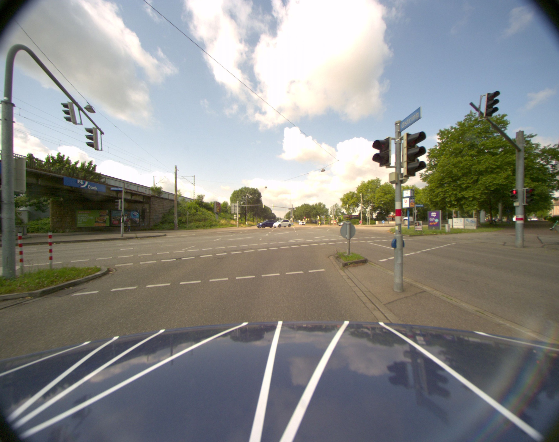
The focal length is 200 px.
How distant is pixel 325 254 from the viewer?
32.7ft

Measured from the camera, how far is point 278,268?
23.3 feet

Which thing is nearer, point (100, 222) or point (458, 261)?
point (458, 261)

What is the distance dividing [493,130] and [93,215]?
41386mm

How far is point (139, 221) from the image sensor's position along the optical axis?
33.3m

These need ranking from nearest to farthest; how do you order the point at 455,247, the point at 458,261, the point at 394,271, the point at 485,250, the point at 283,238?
the point at 394,271
the point at 458,261
the point at 485,250
the point at 455,247
the point at 283,238

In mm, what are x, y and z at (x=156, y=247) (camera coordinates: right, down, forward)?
(-7911, 1540, 12481)

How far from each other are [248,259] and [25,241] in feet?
60.5

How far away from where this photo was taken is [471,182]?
2709 cm

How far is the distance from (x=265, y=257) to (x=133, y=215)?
3394 cm

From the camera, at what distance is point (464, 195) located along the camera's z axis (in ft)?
90.1

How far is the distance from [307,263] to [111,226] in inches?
1425

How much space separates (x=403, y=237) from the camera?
19704 millimetres

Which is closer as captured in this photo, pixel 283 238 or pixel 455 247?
pixel 455 247

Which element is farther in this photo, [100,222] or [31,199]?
[31,199]

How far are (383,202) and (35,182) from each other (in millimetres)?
74725

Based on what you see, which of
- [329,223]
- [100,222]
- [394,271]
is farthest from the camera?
[329,223]

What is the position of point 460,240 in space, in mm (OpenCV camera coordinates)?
(14221, 1365, 15552)

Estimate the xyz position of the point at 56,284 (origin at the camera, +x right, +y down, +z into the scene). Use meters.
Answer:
(-5.72, 1.57, 5.01)

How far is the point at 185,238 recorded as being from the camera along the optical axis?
60.1ft

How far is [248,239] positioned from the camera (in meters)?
16.6

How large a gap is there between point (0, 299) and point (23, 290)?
540 mm

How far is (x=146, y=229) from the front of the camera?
33.8m
